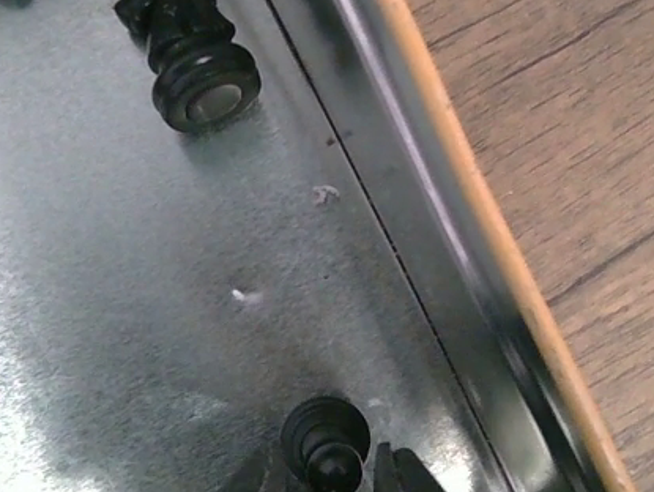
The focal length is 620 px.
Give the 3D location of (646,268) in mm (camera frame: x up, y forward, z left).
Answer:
(-5, 123, -64)

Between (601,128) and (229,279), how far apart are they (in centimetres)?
7.9

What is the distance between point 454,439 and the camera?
113 mm

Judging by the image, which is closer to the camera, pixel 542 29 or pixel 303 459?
pixel 303 459

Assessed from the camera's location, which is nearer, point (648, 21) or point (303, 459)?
point (303, 459)

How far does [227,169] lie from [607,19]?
3.21 inches

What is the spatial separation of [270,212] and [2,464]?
0.064 meters

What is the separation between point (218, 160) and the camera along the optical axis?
0.111m

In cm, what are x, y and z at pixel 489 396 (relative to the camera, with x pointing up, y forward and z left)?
(-2.8, 11.5, -3.0)

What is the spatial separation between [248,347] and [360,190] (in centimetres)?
3.5

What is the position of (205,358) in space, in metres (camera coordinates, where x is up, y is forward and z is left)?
(-0.020, 0.109, 0.022)

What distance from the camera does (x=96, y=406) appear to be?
4.19 inches

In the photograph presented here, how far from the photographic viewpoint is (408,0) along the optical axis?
0.120m

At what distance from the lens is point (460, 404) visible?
0.113 meters

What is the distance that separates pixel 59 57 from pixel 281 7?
0.133 ft

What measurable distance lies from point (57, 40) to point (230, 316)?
58mm

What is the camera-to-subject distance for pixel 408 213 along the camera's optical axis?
0.371 feet

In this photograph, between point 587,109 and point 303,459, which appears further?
point 587,109

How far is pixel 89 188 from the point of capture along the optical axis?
10.8cm

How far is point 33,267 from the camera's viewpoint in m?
0.106

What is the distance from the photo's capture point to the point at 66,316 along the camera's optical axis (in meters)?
0.107
